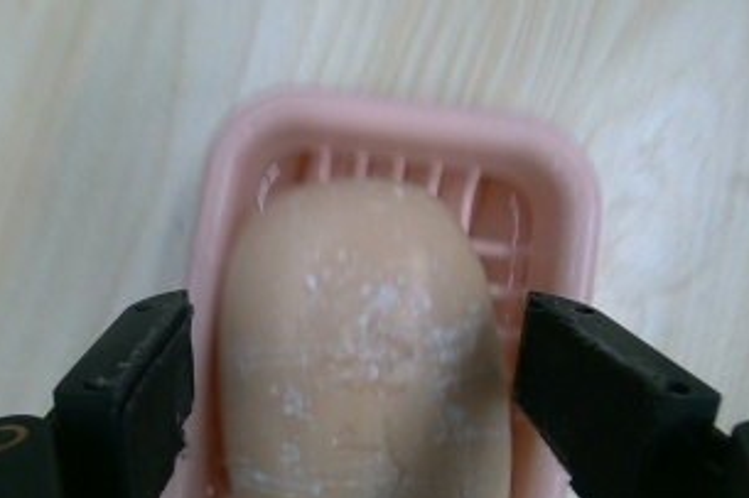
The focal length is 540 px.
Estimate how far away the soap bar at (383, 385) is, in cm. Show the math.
Actual span ≈ 4.6 cm
Opposite edges: (223, 397), (502, 377)
Apparent span = √((502 − 223)² + (397 − 377)²) = 280 px
Depth = focal length × actual span / apparent span = 540 × 4.6 / 280 = 8.9 cm
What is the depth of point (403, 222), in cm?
9.8
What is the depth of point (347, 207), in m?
0.100
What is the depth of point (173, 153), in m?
0.150
